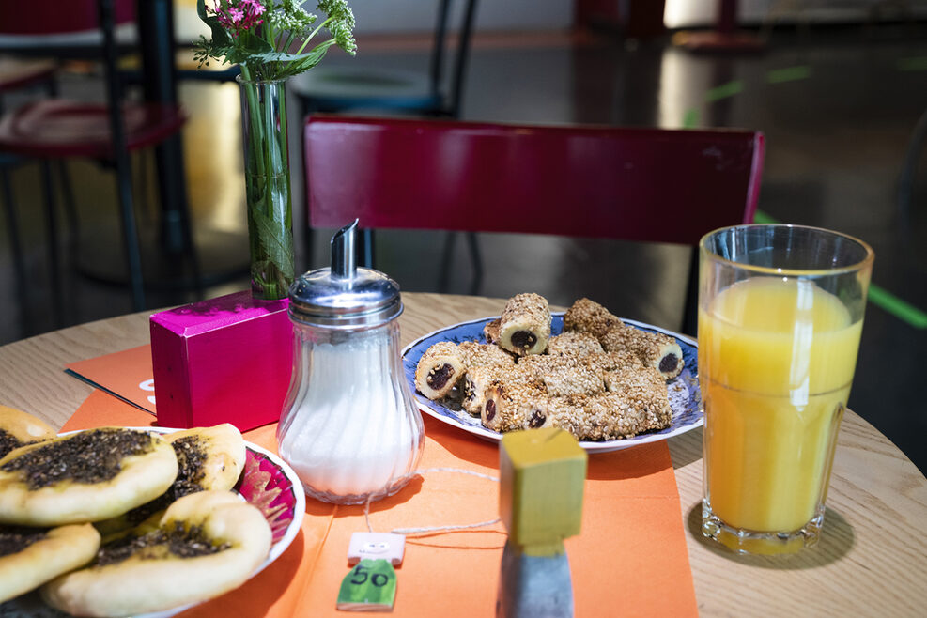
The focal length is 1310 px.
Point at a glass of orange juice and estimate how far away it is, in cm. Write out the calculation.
Location: (774, 377)
Edge pixels: (757, 551), (791, 227)
Size in pixels = √((791 − 757)² + (551 − 227)²) = 326 px
Physical size ≈ 15.6 cm
Distance from the camera = focal length × physical size / size in pixels = 1310 × 15.6 / 326 = 62.7 cm
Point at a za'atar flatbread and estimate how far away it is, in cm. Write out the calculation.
Location: (171, 561)
Edge pixels: (53, 606), (267, 523)
Size in pixels = √((267 − 53)² + (606 − 523)²) = 230 px
Physical size ≈ 9.6 cm
Distance from the camera = focal length × physical size / size in pixels = 1310 × 9.6 / 230 = 54.7 cm
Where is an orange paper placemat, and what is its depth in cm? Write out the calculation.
Location: (471, 560)
Edge pixels: (63, 428), (683, 546)
Size in pixels = √((683 − 63)² + (546 − 428)²) = 631 px
Physical size ≈ 30.7 cm
Distance from the camera = focal length × physical size / size in pixels = 1310 × 30.7 / 631 = 63.7 cm
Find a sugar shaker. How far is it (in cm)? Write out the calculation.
Location: (347, 384)
Edge pixels: (342, 229), (353, 502)
Size in pixels = √((353 − 342)² + (502 − 229)²) = 273 px
Physical size ≈ 13.6 cm
Distance from the camera = focal length × physical size / size in pixels = 1310 × 13.6 / 273 = 65.3 cm
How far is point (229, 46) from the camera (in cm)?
68.2
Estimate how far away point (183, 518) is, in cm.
58.0
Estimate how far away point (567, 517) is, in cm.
53.9
